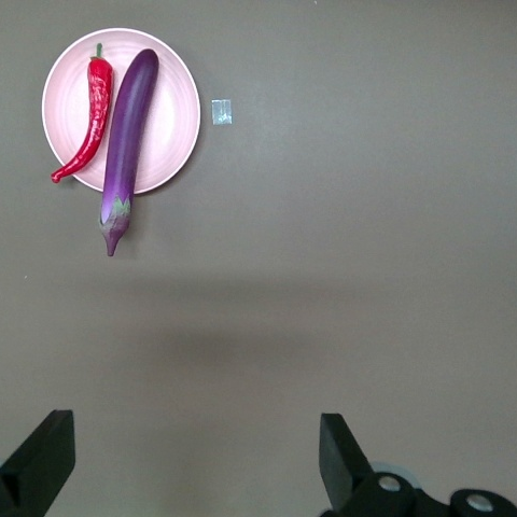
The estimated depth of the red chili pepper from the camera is 503 millimetres.
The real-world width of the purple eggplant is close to 35 millimetres.
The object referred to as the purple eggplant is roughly 236 millimetres long.
